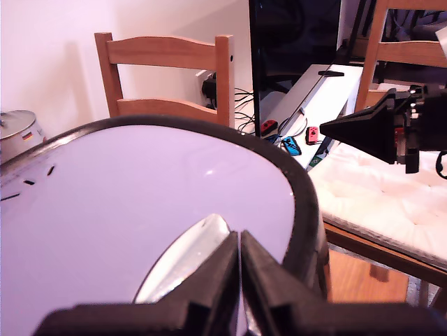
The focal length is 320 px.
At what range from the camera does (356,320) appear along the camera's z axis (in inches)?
2.09

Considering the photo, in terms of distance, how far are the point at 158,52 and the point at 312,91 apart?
2.817ft

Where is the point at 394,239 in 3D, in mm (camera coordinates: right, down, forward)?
(337, 147, 638)

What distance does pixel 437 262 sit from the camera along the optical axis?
0.588m

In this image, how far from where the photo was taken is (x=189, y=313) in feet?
0.190

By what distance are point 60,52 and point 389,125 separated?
64.2 cm

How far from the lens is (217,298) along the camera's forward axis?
83 mm

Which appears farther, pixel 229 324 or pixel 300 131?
pixel 300 131

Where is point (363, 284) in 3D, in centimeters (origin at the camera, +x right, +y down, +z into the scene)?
(13.7, 11.8, 31.8)

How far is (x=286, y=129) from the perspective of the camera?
1079 mm

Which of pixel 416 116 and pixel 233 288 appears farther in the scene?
pixel 416 116

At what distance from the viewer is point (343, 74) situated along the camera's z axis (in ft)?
4.681

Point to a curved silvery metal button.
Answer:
(189, 255)

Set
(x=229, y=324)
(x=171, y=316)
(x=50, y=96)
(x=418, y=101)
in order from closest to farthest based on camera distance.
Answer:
(x=171, y=316), (x=229, y=324), (x=418, y=101), (x=50, y=96)

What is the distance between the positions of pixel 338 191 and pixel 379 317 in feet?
2.523

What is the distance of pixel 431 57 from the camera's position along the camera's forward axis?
31.05 inches

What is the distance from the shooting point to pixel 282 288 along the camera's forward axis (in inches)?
3.34

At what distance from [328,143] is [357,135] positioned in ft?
2.322
